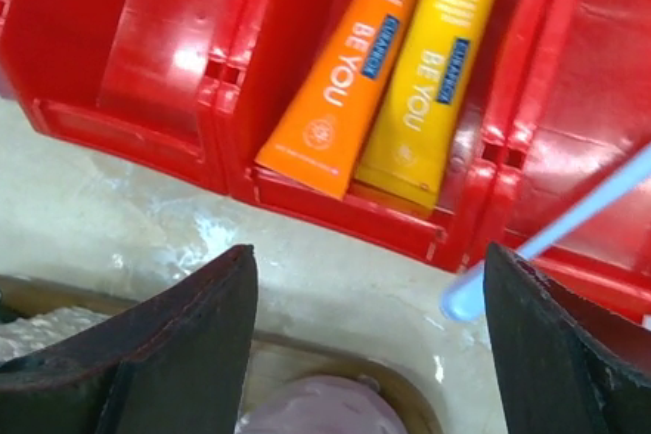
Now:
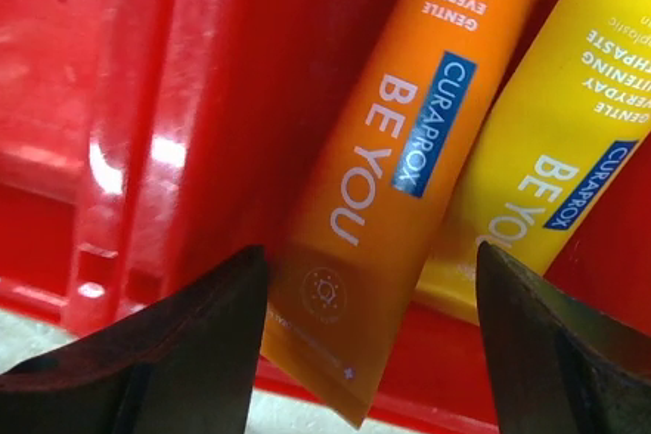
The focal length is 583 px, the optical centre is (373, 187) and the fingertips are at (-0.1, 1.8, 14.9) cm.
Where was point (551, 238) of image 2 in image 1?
[443, 111]
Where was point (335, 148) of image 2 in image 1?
[327, 57]
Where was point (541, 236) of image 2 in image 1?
[437, 110]
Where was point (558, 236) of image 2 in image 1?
[447, 110]
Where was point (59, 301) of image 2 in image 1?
[187, 148]
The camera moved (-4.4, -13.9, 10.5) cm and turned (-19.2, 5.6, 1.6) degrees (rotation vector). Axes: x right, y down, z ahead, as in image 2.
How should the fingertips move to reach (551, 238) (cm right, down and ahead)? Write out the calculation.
In image 1: (443, 111)
Lens distortion: small
Corrected for the turn = (443, 111) rotated by (19.2, -5.6, -1.6) degrees = (384, -105)
Shift in y = -105 − 238 = -343 px
Pixels from centre = -105 − 187 = -292 px
Depth = (focal length × move down − pixels from centre × move ahead) ÷ shift = (583 × (-13.9) − (-292) × 10.5) ÷ (-343) = (-8103.7 − (-3066)) ÷ (-343) = -5037.7 ÷ (-343) = 14.7 cm
Right of the camera = (x − centre x) × depth ÷ focal length = (551 − 373) × 14.7 ÷ 583 = 4.5 cm
Down from the camera = (y − centre y) × depth ÷ focal length = (238 − 187) × 14.7 ÷ 583 = 1.3 cm
Offset = (right, down, depth) − fingertips = (4.5, 1.3, 14.7) − (-0.1, 1.8, 14.9) = (4.6, -0.5, -0.2) cm
Would the fingertips close on that exact spot? maybe
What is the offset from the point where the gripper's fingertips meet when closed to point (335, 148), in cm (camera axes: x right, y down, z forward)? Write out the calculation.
In image 1: (327, 57)
Lens distortion: small
Corrected for the turn = (327, 57) rotated by (19.2, -5.6, -1.6) degrees = (250, -175)
Shift in y = -175 − 148 = -323 px
Pixels from centre = -175 − 187 = -362 px
Depth = (focal length × move down − pixels from centre × move ahead) ÷ shift = (583 × (-13.9) − (-362) × 10.5) ÷ (-323) = (-8103.7 − (-3801)) ÷ (-323) = -4302.7 ÷ (-323) = 13.3 cm
Right of the camera = (x − centre x) × depth ÷ focal length = (335 − 373) × 13.3 ÷ 583 = -0.9 cm
Down from the camera = (y − centre y) × depth ÷ focal length = (148 − 187) × 13.3 ÷ 583 = -0.9 cm
Offset = (right, down, depth) − fingertips = (-0.9, -0.9, 13.3) − (-0.1, 1.8, 14.9) = (-0.8, -2.7, -1.6) cm
Would the fingertips close on that exact spot? no
